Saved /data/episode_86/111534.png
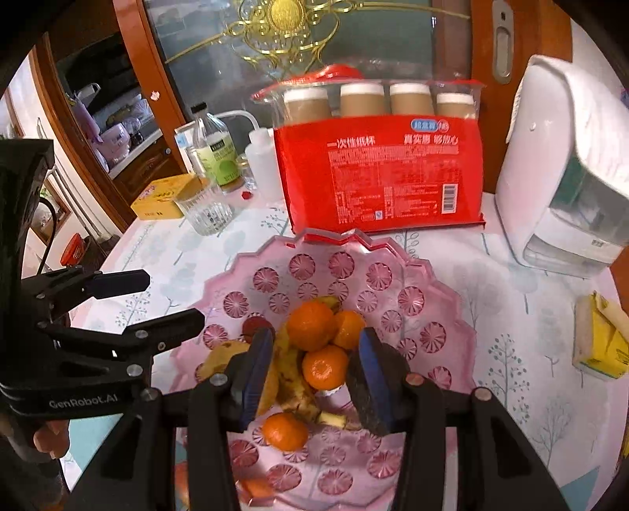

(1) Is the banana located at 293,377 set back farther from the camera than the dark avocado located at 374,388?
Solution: Yes.
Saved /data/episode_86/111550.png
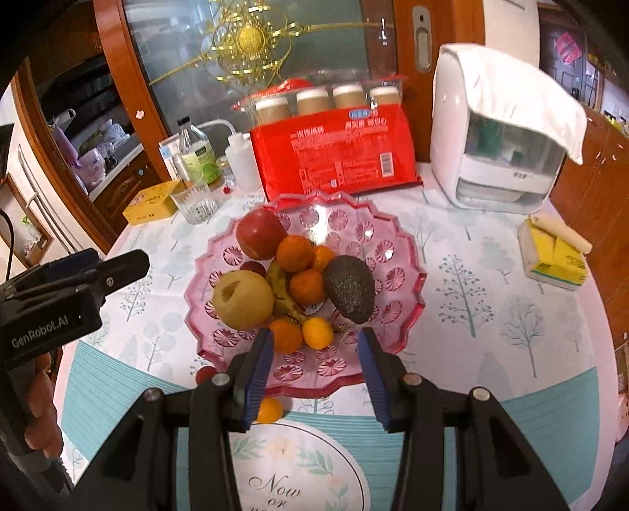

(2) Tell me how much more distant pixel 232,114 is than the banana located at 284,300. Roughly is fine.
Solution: 20 centimetres.
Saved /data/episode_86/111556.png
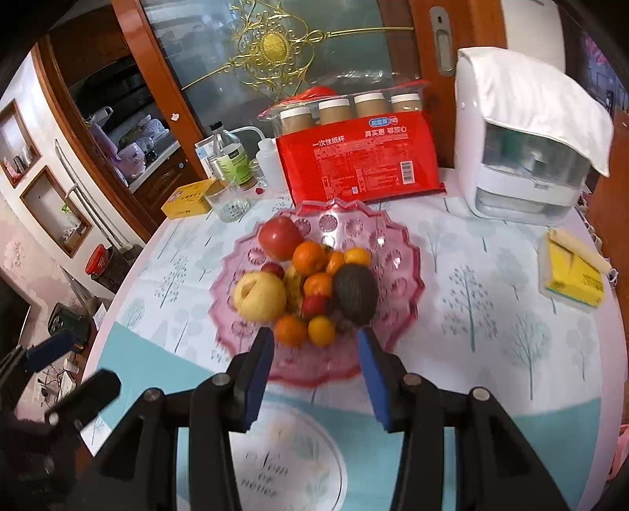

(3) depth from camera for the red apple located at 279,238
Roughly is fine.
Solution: 32 centimetres.
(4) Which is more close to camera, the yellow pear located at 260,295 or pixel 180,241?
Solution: The yellow pear located at 260,295.
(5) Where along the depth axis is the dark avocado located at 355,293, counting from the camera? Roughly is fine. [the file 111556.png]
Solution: 27 centimetres.
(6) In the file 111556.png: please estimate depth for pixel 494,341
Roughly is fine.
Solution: 24 centimetres.
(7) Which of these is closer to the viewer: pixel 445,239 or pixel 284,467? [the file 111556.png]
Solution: Pixel 284,467.
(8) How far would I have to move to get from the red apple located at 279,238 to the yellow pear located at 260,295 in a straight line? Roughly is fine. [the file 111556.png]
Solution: 9 centimetres.
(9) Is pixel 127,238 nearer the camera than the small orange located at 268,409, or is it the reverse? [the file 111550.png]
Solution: The small orange located at 268,409.
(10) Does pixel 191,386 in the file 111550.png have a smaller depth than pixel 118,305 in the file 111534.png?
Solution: Yes.
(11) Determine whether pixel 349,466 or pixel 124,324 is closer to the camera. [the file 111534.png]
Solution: Pixel 349,466.
